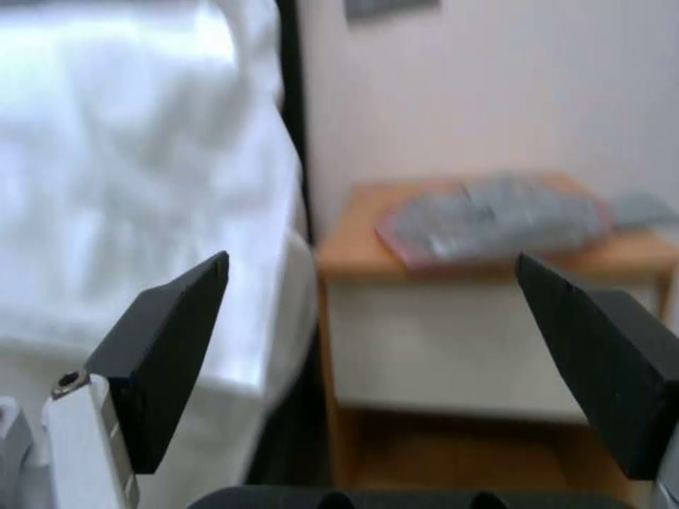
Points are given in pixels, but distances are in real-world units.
Q1. What distance separates the spot at [528, 414] from the spot at [125, 329]? A rough figure will do. Don't use digits.
A1. Forty-seven centimetres

Q2. Estimate the distance that separates the spot at [507, 162] and the spot at [267, 117]. A rough figure will do. Don't use digits.
A2. Sixty-one centimetres

Q3. How far is it from the spot at [412, 183] over to the spot at [380, 143]? A rough figure will do. Don't use digits.
A3. Nine centimetres

Q4. Depth estimate for the spot at [380, 143], please. A rough figure will do. Don't use digits.
A4. Seventy-one centimetres

Q5. What's the distance from my viewpoint to the spot at [16, 284]? A rough figure will do. Don't use digits.
A5. Thirteen centimetres

